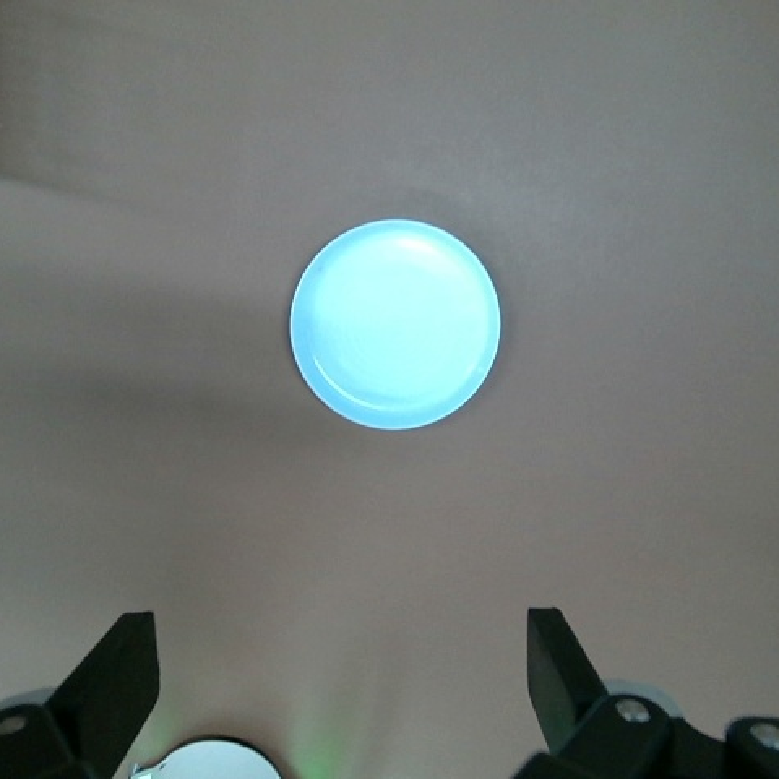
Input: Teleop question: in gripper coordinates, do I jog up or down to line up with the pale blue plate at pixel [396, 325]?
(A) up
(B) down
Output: (A)
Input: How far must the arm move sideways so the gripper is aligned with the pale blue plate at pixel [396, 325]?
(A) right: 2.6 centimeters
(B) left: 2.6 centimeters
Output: (A)
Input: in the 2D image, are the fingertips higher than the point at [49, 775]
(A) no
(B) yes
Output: (B)
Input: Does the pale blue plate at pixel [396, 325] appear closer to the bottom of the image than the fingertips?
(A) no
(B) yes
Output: (A)
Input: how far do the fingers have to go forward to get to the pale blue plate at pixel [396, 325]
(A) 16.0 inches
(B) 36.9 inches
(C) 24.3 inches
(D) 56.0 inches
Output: (A)
